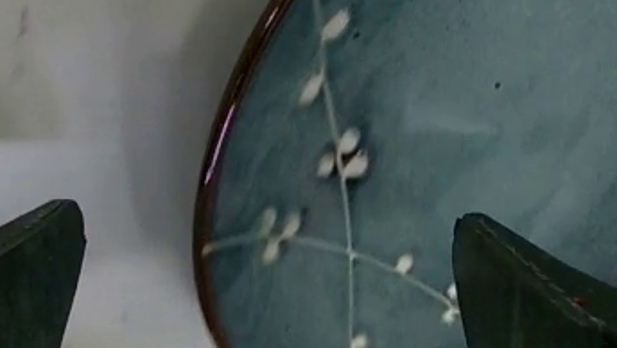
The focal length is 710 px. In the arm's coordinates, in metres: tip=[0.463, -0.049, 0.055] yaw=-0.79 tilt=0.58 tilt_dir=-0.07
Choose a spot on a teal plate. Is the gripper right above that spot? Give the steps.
Teal plate: pixel (537, 31)
Spot straight below the gripper: (230, 179)
Error right in the image ≈ 0.103 m
Error up in the image ≈ 0.016 m
Image right, in the arm's axes = (cos(yaw), sin(yaw)) = (cos(-0.79), sin(-0.79)) = (0.704, -0.710)
Image up, in the arm's axes = (-sin(yaw), cos(yaw)) = (0.710, 0.704)
Move = error right × image right + error up × image up = 0.103 × (0.704, -0.710) + 0.016 × (0.710, 0.704) = (0.084, -0.062) m
Goal = tip + move = (0.463, -0.049) + (0.084, -0.062) = (0.547, -0.111) m
Distance to move = √(0.084² + (-0.062)²) = 0.104 m
Lined up (within 0.02 m)? 0.104 ≥ 0.02, so no
